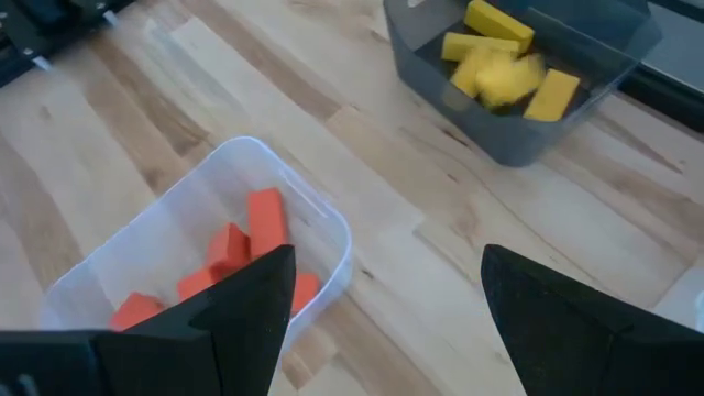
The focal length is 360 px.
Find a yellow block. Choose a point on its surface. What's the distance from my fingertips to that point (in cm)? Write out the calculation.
Where the fingertips would meet: pixel (391, 261), depth ≈ 10.9 cm
Yellow block: pixel (551, 99), depth ≈ 32.9 cm
Forward = object depth - fingertip depth = 32.9 - 10.9 = 22.0 cm
Right of the fingertips ≈ 17.1 cm
Down from the fingertips ≈ -11.3 cm
Straight-line distance = √(forward² + right² + down²) = √(22.0² + 17.1² + (-11.3)²) = 30.1 cm
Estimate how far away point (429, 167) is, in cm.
33.9
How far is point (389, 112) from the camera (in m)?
0.37
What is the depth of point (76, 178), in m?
0.39
